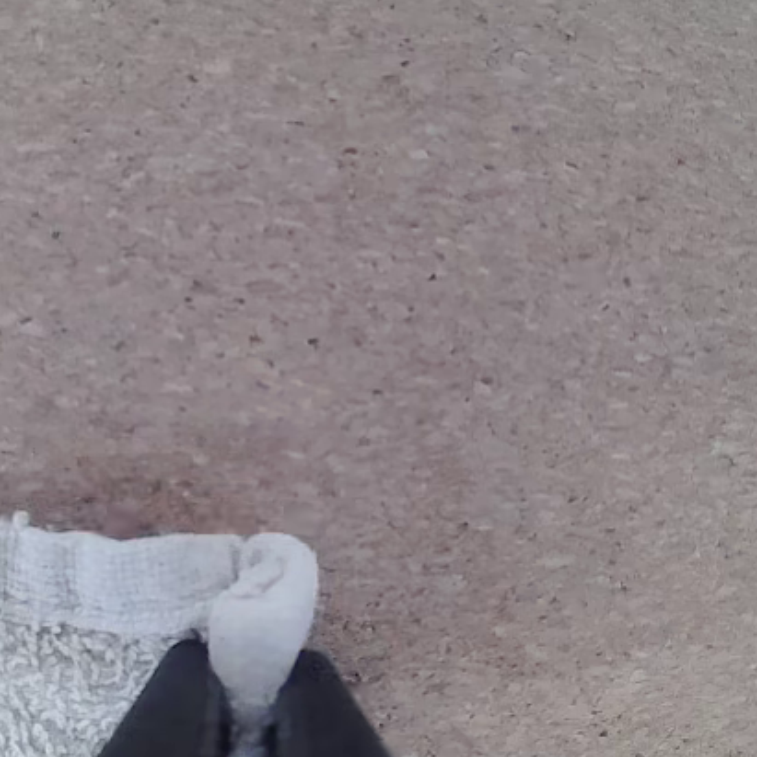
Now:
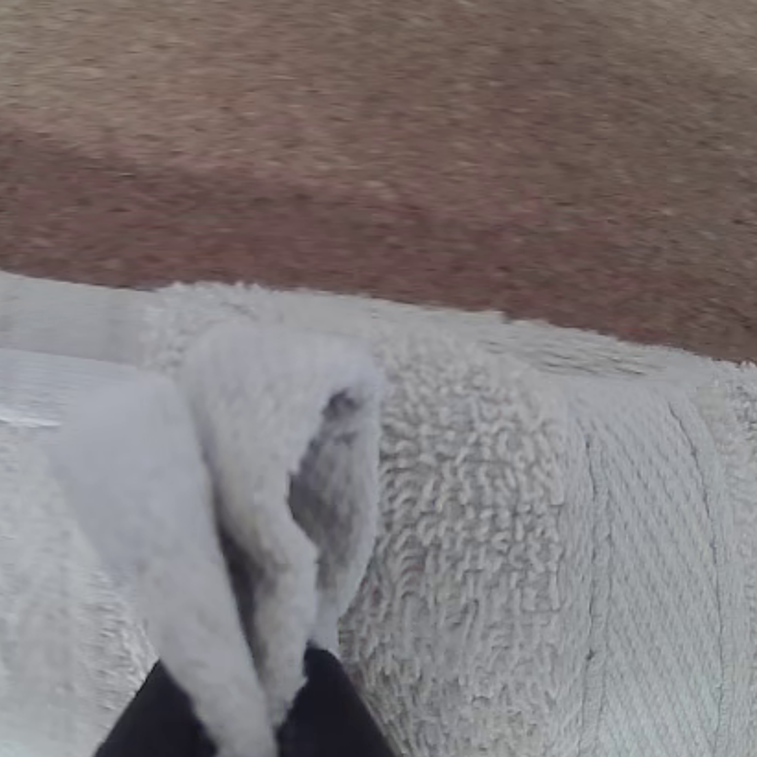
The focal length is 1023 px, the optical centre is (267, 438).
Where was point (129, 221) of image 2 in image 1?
out of view
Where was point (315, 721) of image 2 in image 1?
on the gripper
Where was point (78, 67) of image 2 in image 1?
out of view
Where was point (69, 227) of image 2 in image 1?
out of view
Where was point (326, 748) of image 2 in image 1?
on the gripper
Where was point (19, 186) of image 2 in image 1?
out of view
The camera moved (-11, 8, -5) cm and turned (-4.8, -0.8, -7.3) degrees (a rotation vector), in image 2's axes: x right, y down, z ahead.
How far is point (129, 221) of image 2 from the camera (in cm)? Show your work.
Match in image 1: out of view, so can't triangulate
Estimated depth: about 16.3 cm
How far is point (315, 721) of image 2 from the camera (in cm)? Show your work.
Match in image 1: it moves with the camera, so can't triangulate
Estimated depth: about 7.4 cm
